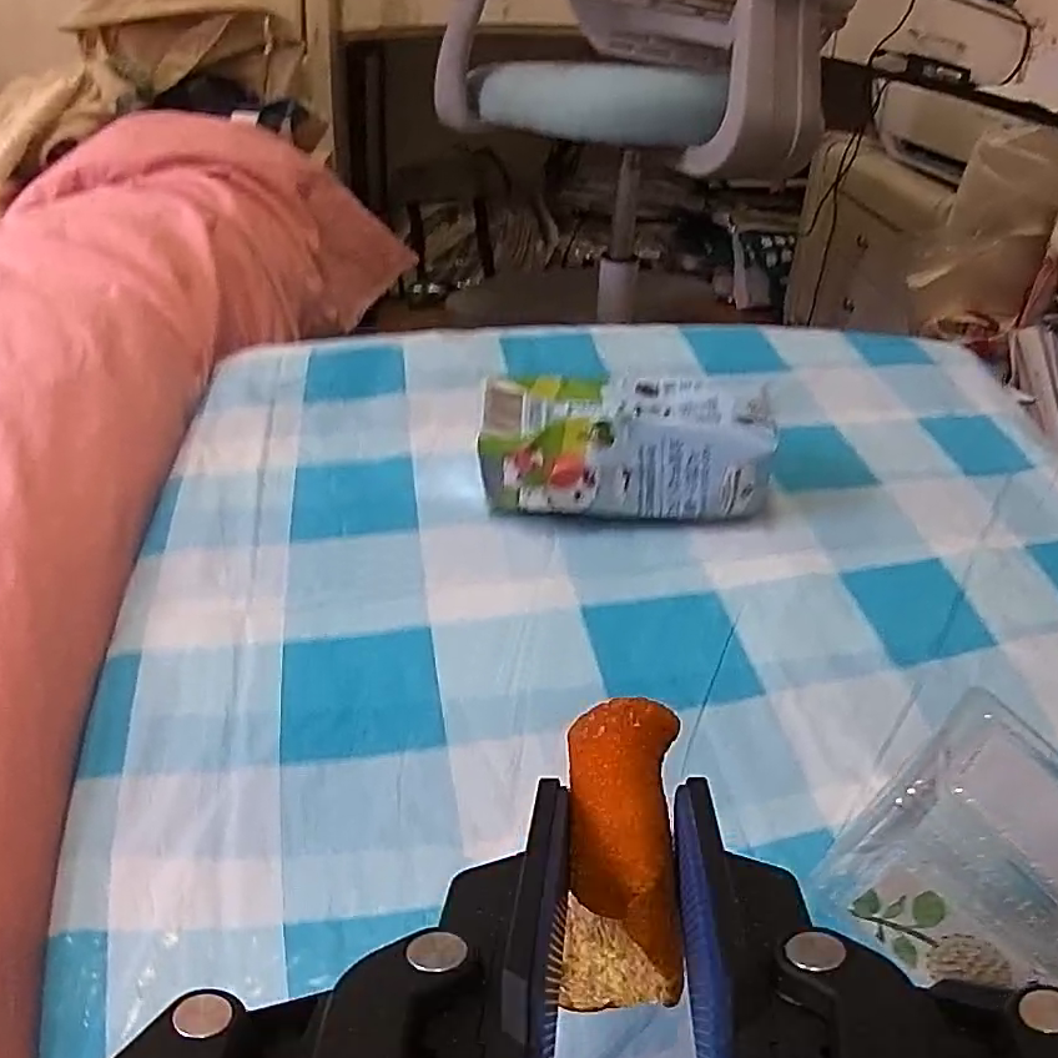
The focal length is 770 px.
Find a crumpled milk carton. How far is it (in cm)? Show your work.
Position in the image: (625, 449)
Opposite edges: (477, 444), (773, 454)
Span in pixels = √((773 - 477)² + (454 - 444)²) = 296 px
Real span ≈ 12.0 cm
Depth = focal length · real span / span in pixels = 770 · 12.0 / 296 = 31.2 cm
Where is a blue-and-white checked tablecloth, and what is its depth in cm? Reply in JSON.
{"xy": [394, 699], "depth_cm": 25.3}
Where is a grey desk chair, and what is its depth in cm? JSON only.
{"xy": [681, 25], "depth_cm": 59.1}
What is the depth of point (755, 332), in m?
0.472
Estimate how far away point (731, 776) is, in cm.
24.4
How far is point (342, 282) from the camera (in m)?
0.671
